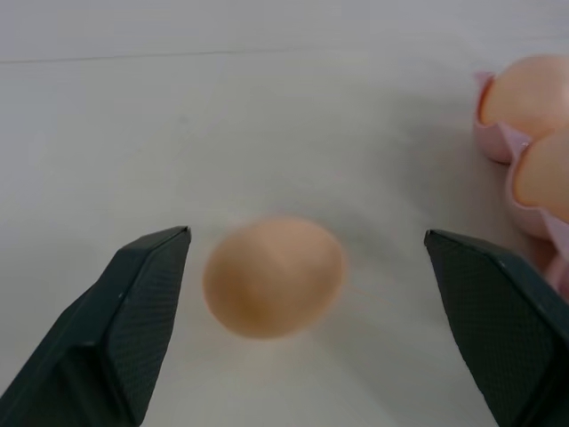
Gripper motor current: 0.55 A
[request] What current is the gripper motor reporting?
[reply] 0.55 A
[request] what depth is pixel (551, 308) at
(Unit: centimeters) Just the number.
[reply] 6.0
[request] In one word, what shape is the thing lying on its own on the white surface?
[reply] Oval
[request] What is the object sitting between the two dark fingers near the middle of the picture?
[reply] It looks like a light brown egg.
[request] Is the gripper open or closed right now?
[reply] The gripper is open.
[request] Report the depth value at pixel (484, 92). (Unit: centimeters) Just the number.
[reply] 17.8
[request] Compute the depth of the loose egg at (273, 275) in camera coordinates. (Unit: centimeters) Just the number.
[reply] 11.2
